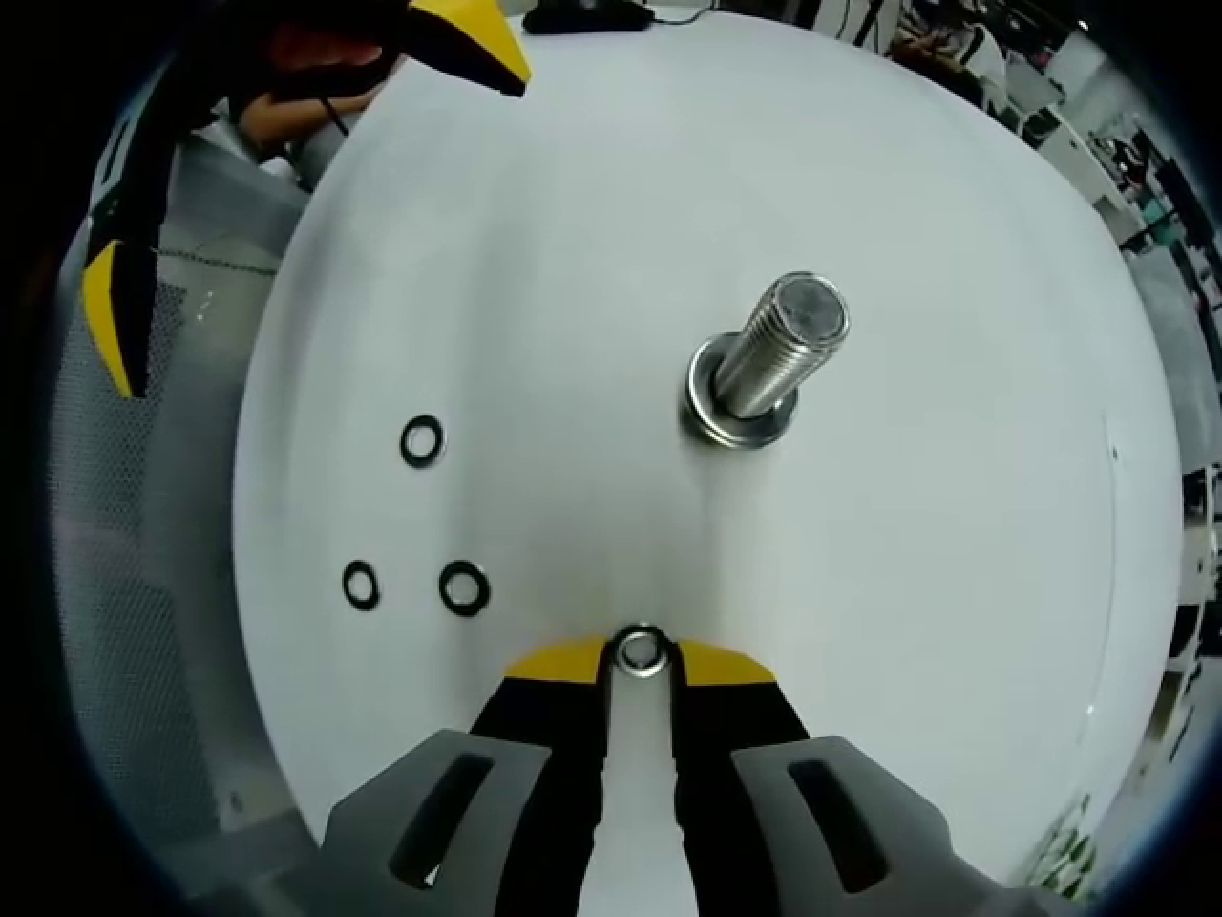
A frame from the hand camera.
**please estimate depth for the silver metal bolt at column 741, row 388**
10.1 centimeters

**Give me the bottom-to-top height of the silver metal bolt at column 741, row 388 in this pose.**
6.6 centimeters

